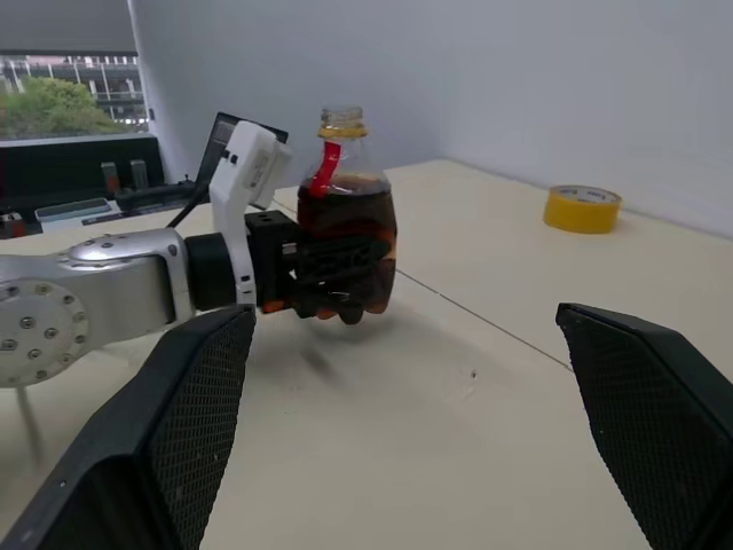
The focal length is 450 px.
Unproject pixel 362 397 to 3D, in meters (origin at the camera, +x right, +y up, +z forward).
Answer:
(0.002, -0.081, 0.296)

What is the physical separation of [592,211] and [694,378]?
0.54 meters

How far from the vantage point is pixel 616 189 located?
640mm

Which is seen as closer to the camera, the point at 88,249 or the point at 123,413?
the point at 123,413

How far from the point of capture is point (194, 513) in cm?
6.8

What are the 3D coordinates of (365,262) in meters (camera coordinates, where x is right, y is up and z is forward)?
(0.004, 0.007, 0.314)

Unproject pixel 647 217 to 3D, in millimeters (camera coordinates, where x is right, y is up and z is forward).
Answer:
(401, 78, 618)

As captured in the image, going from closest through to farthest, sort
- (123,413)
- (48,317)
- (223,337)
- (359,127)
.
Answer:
1. (123,413)
2. (223,337)
3. (48,317)
4. (359,127)

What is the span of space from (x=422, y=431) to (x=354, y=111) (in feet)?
0.67

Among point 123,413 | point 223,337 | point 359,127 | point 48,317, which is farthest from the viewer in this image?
point 359,127

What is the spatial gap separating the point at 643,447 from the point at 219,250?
0.800 feet

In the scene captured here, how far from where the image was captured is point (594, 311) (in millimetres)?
92

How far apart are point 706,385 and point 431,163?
836 millimetres

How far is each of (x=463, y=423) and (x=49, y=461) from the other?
237mm

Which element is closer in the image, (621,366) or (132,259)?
(621,366)

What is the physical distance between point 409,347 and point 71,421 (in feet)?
0.75

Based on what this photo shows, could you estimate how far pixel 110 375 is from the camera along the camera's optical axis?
0.30 meters

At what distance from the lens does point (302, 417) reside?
278mm

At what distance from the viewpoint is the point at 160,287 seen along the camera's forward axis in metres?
0.26

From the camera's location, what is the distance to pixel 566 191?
60.2 centimetres

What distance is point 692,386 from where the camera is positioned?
6.4 centimetres

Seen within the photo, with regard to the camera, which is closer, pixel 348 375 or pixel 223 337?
pixel 223 337

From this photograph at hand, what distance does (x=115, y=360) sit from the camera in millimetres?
320
